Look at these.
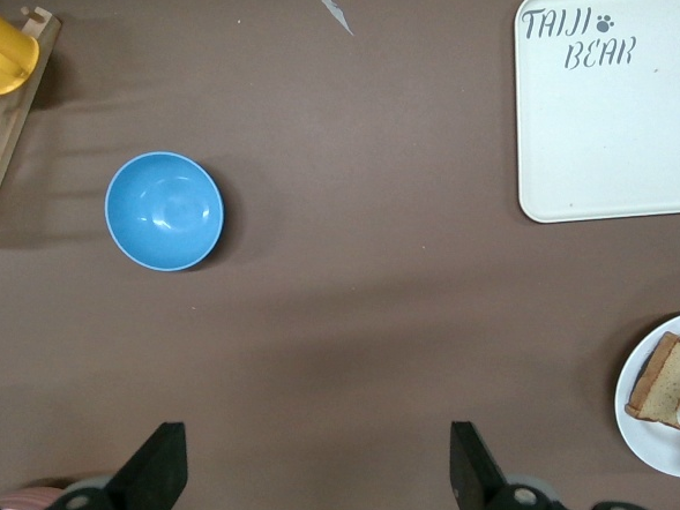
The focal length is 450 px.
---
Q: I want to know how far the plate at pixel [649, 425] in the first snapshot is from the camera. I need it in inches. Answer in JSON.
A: {"value_in": 21.9}
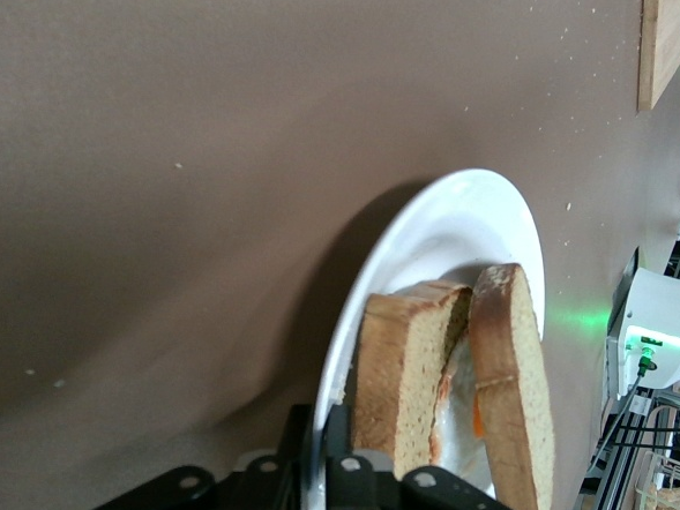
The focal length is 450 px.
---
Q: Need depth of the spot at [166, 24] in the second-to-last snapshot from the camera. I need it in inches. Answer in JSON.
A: {"value_in": 21.0}
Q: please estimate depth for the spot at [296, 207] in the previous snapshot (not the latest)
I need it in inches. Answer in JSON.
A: {"value_in": 21.9}
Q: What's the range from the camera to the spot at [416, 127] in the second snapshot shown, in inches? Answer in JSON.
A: {"value_in": 8.5}
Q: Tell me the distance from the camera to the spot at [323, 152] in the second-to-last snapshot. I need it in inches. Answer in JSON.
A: {"value_in": 21.5}
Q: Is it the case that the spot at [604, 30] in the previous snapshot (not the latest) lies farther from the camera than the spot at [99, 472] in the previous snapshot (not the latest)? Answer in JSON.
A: {"value": false}
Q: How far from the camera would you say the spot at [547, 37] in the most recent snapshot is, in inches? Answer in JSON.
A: {"value_in": 12.6}
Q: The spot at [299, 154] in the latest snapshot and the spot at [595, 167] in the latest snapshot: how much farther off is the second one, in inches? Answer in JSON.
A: {"value_in": 11.5}
